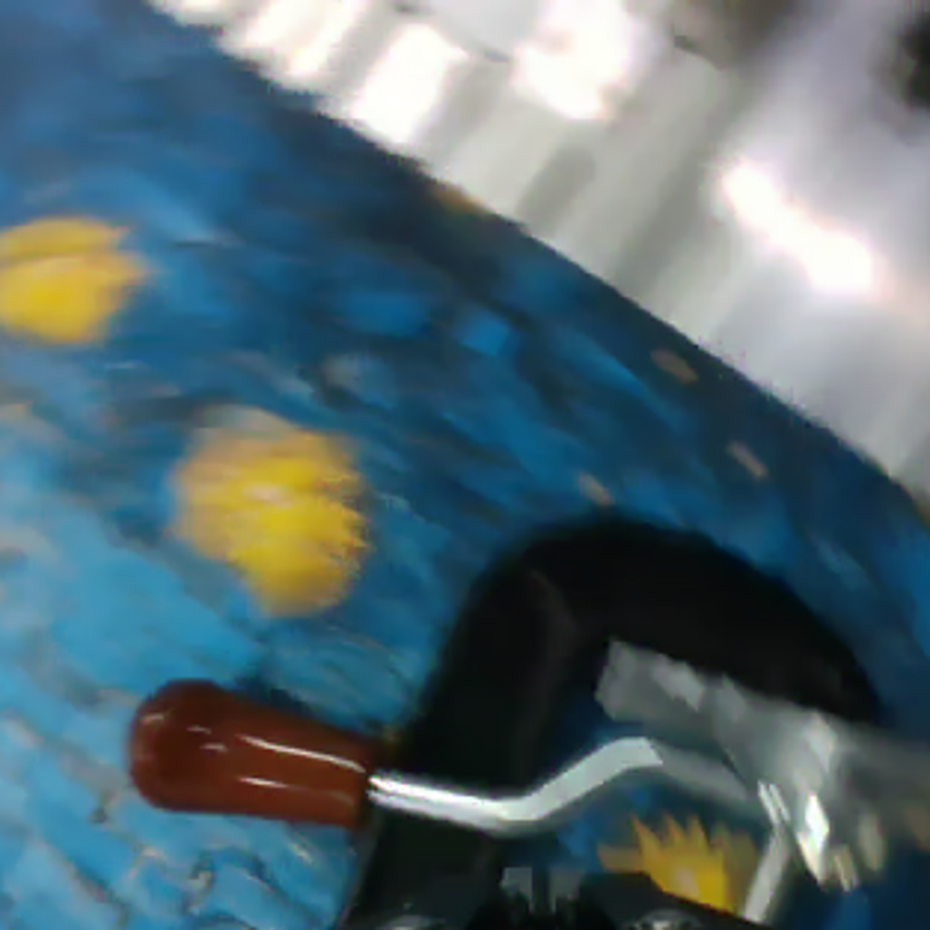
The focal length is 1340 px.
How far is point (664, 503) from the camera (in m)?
0.441
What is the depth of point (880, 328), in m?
0.439
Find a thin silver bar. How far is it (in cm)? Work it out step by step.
Pixel: (631, 762)
Edges: (379, 806), (734, 774)
Size in the image = √((734 - 379)² + (806 - 774)²) = 356 px
Real size ≈ 11.1 cm
Depth = focal length · real size / size in the image = 1340 · 11.1 / 356 = 41.8 cm
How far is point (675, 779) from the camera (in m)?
0.422
